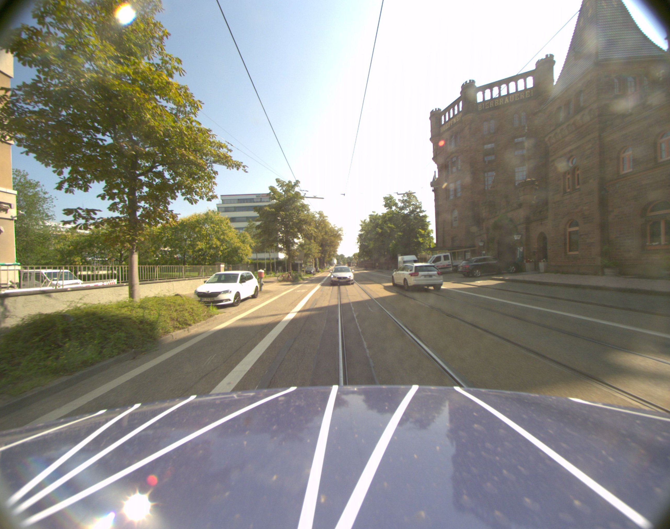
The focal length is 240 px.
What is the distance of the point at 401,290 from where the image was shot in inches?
532

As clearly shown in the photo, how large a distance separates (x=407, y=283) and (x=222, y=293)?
8.67m

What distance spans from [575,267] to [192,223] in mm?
34104

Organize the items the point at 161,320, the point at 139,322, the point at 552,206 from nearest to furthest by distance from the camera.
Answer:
1. the point at 139,322
2. the point at 161,320
3. the point at 552,206

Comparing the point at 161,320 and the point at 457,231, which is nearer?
the point at 161,320

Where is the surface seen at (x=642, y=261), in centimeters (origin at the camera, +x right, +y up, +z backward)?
(1516, 14, -1164)

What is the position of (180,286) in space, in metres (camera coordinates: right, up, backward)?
(-8.71, -1.25, -13.29)

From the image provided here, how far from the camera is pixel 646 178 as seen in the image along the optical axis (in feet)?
37.5

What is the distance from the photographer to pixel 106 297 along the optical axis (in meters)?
9.09

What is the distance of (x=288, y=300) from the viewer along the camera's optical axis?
1141cm

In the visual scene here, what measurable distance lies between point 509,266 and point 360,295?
1502 cm

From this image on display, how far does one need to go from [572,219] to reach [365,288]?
45.1 feet

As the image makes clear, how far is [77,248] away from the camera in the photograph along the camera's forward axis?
2517 cm

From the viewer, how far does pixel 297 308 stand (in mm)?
9276

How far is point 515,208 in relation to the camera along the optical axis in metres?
21.1

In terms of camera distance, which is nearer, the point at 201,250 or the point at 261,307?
the point at 261,307

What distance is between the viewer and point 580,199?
14335mm

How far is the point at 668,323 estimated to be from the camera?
19.6 ft

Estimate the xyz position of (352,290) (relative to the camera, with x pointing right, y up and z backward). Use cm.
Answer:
(102, -159, -1415)

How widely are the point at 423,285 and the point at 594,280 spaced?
9.46 meters

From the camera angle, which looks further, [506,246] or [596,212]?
[506,246]

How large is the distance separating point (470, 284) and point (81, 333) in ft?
57.4

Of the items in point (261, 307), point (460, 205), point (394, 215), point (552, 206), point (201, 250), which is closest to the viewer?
point (261, 307)
